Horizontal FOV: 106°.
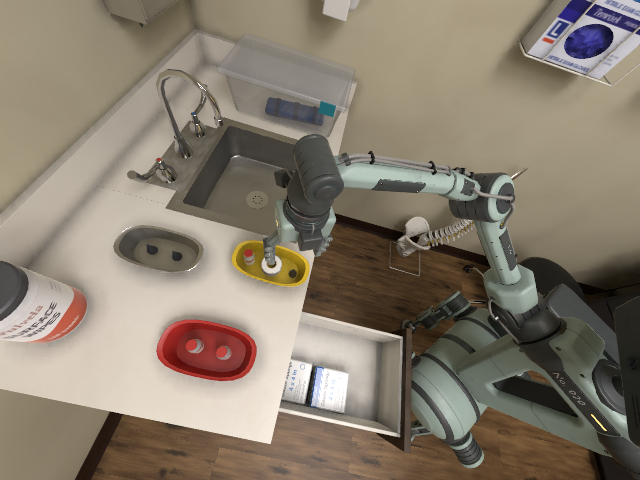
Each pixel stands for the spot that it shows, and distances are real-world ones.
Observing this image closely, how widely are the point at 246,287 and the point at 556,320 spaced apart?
0.728 m

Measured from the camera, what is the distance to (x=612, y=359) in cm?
53.5

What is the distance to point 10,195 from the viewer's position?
0.481 meters

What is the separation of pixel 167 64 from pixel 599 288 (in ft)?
9.855

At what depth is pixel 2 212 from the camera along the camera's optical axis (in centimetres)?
47.4

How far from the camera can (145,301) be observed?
540mm

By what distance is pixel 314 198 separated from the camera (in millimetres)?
270

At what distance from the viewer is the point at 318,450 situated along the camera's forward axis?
45.68 inches

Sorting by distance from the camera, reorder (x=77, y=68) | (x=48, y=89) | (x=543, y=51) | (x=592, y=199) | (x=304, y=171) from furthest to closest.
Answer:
(x=592, y=199), (x=543, y=51), (x=77, y=68), (x=48, y=89), (x=304, y=171)

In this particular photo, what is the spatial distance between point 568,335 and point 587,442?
27.0 cm

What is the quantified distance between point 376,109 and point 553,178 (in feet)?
2.953

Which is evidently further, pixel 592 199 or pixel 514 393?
pixel 592 199

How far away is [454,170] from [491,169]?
99.0cm

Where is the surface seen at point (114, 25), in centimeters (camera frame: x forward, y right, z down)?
(59.4, -50.8, -53.0)

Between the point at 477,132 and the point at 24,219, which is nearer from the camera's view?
the point at 24,219

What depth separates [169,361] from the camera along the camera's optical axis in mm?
472

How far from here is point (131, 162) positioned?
0.694 meters

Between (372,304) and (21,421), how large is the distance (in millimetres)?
1451

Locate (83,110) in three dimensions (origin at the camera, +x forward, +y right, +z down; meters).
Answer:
(0.575, -0.566, -0.310)

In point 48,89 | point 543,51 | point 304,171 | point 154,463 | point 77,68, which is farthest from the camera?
point 154,463

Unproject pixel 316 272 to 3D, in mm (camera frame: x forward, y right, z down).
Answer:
(1573, -23, 213)

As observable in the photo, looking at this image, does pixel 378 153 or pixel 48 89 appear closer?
pixel 48 89

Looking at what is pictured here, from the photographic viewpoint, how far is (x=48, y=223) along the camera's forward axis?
1.794ft
